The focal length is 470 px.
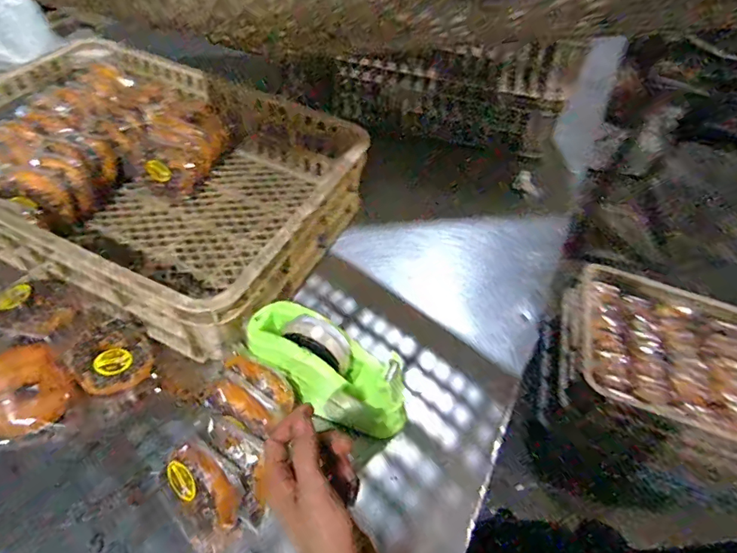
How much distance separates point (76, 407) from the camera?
1.825ft

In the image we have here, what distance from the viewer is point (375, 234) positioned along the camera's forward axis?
0.832 m

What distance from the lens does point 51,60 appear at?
32.99 inches

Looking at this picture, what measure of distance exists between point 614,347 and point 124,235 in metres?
1.200

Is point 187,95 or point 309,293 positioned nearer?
point 309,293

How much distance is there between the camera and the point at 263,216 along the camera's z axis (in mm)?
790

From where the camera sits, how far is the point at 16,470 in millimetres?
526

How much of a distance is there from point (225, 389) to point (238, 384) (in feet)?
0.050

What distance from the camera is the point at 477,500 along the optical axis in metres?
0.554

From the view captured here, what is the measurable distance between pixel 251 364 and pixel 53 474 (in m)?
0.255

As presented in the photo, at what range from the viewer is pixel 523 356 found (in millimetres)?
683

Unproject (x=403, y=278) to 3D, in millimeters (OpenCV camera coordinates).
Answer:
(53, 2, 742)

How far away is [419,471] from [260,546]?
19.0cm

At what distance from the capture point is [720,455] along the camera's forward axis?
46.22 inches

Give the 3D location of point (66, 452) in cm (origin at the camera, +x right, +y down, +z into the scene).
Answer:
(-34.8, 20.2, 53.8)

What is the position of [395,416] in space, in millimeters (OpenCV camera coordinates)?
(31, 165, 563)

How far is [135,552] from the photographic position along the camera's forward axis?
477mm

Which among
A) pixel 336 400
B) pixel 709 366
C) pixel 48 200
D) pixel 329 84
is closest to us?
pixel 336 400

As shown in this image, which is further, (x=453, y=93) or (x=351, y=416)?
(x=453, y=93)

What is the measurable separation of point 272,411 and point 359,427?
0.120 meters

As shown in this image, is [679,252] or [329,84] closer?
[329,84]

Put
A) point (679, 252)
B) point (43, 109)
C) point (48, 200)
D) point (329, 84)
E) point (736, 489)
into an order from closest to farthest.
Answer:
point (48, 200) → point (43, 109) → point (329, 84) → point (736, 489) → point (679, 252)

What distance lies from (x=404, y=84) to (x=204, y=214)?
47.1cm
